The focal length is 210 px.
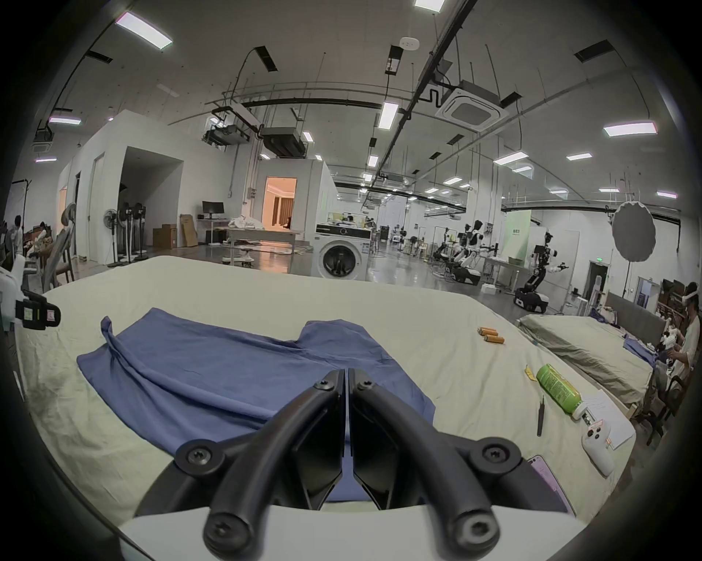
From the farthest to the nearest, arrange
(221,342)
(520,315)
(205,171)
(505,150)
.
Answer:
(505,150), (205,171), (520,315), (221,342)

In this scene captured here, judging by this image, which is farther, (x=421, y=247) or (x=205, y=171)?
(x=421, y=247)

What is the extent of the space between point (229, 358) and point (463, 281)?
5.103 m

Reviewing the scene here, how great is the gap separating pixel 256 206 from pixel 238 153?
6.728ft

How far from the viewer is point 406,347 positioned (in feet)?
1.656

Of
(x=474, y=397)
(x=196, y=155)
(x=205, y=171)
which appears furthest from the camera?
(x=205, y=171)

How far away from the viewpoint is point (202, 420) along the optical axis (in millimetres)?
208

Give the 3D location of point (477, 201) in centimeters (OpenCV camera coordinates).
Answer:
(434.7, -274.5, 595.6)

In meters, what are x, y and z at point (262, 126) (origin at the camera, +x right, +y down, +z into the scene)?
(-2.789, -4.862, 4.952)

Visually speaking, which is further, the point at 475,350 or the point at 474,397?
the point at 475,350

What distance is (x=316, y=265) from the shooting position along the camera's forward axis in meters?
2.234

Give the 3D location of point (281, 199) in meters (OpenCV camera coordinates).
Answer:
(-2.601, -3.058, 7.086)

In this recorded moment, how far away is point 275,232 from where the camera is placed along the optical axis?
2.075m

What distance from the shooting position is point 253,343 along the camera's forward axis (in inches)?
16.23

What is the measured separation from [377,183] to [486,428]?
866.7cm

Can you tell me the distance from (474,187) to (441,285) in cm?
469.9

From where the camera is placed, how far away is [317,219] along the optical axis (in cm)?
702.1

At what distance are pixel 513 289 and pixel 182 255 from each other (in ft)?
25.674

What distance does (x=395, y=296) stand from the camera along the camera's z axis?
3.023ft

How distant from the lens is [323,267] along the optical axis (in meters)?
2.252

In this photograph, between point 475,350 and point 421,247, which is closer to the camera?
point 475,350

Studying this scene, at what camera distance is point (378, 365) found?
1.359ft

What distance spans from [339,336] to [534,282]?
4.386 metres
